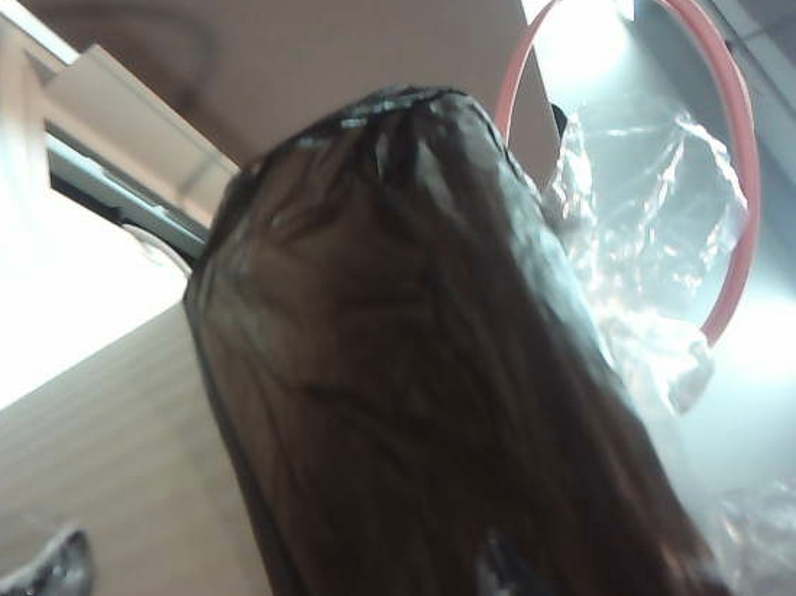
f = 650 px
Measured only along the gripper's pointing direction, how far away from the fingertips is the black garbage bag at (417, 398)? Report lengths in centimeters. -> Approx. 4.8 cm.
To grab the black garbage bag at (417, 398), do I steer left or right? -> Right.
